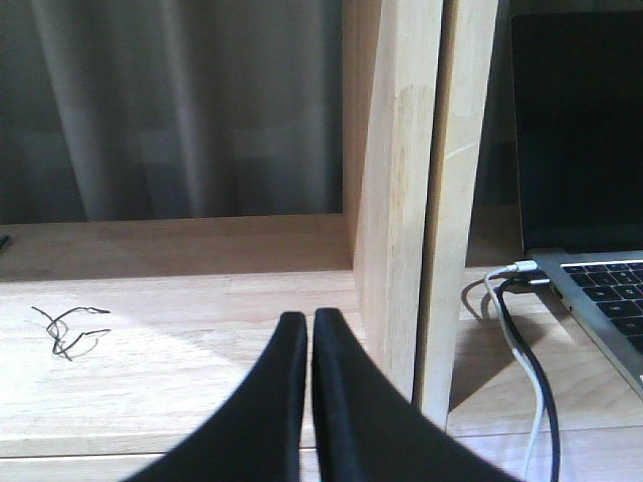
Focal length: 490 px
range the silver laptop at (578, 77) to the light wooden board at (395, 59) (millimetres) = 328
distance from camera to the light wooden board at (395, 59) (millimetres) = 213
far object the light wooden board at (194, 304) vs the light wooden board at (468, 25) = light wooden board at (194, 304)
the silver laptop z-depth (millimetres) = 459
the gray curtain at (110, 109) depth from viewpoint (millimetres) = 582
